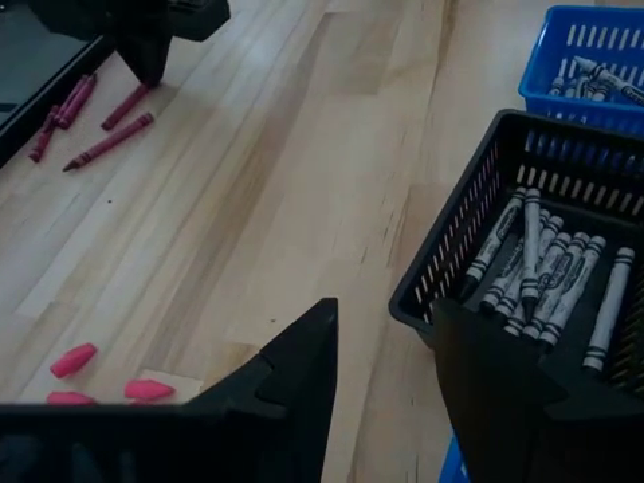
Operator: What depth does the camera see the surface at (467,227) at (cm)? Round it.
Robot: 24
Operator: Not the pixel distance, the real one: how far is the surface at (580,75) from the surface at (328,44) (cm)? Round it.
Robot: 24
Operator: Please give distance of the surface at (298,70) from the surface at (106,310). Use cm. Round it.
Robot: 28
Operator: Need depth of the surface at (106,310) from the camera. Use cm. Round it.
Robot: 30
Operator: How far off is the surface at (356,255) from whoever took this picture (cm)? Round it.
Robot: 28
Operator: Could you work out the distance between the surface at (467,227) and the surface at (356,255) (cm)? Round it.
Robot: 7
